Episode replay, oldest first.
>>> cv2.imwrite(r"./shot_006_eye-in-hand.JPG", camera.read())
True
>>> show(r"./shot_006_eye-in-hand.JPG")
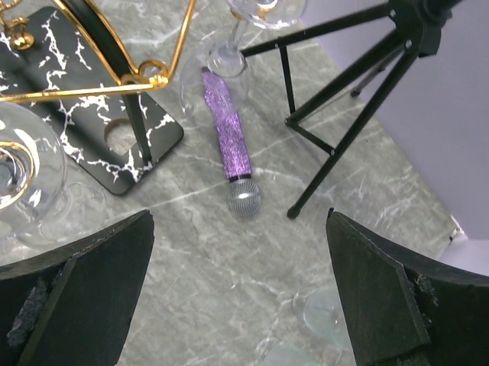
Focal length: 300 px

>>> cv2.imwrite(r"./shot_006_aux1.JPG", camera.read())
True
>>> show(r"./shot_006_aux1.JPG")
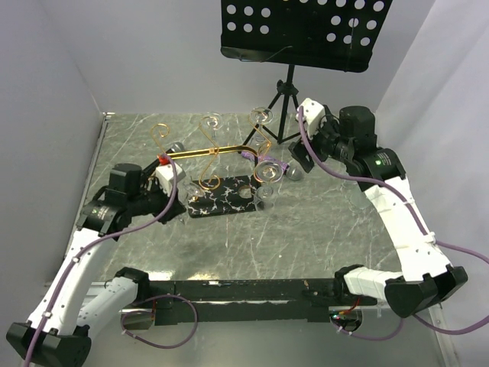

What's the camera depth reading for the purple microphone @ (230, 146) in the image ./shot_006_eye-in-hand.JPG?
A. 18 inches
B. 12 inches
A
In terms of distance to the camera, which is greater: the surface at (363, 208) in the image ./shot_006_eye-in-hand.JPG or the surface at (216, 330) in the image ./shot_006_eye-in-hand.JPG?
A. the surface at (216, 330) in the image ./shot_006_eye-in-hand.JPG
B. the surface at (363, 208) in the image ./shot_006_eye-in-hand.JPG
B
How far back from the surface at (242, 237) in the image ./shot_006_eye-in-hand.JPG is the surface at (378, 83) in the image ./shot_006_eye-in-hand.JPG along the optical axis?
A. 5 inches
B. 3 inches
B
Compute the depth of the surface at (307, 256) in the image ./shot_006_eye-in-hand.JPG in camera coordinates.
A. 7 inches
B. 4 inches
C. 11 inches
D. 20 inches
D
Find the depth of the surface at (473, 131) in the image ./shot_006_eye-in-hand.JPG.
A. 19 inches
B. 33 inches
A
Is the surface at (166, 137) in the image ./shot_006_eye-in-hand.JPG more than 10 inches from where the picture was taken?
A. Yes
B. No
A
